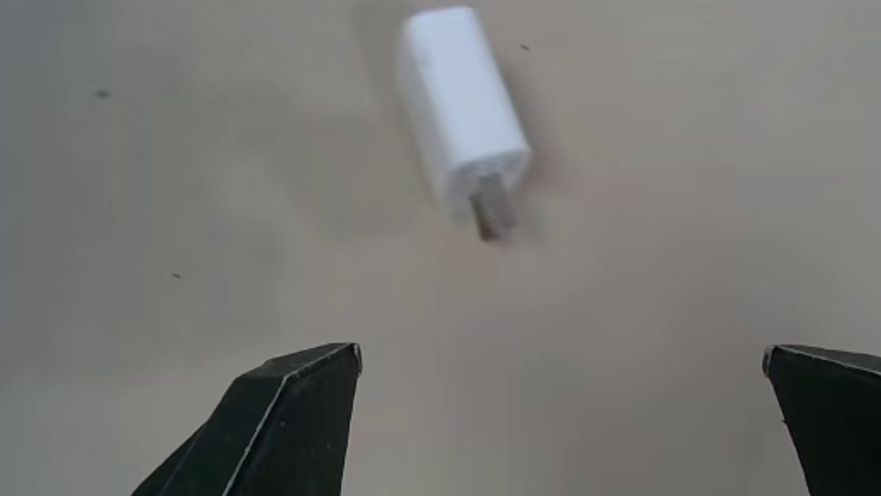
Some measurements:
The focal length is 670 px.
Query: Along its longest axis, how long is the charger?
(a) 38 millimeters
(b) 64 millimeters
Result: b
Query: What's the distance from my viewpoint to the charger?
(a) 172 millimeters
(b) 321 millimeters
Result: a
